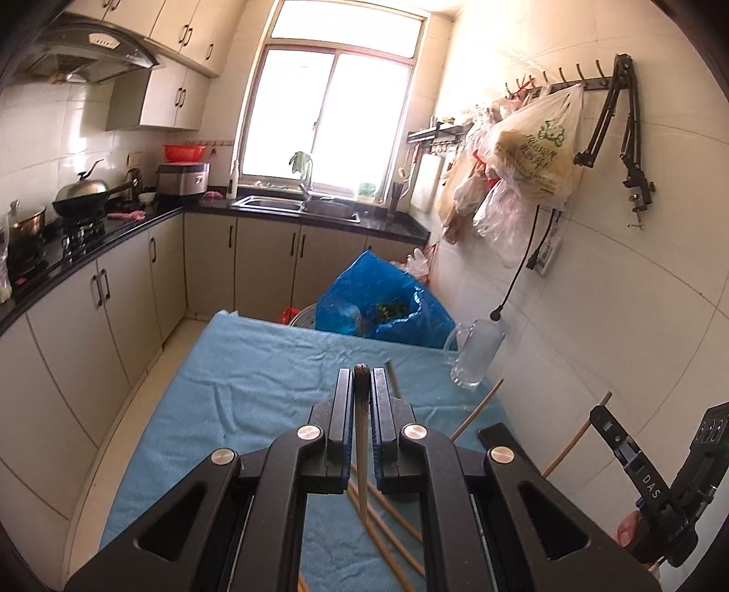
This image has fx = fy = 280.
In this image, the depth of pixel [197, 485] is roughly 2.0 inches.
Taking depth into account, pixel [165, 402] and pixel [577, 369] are 32.9 inches apart.
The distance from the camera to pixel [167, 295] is 52.5 inches.
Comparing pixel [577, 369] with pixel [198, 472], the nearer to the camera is pixel [198, 472].
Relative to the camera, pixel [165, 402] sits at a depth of 14.9 inches.
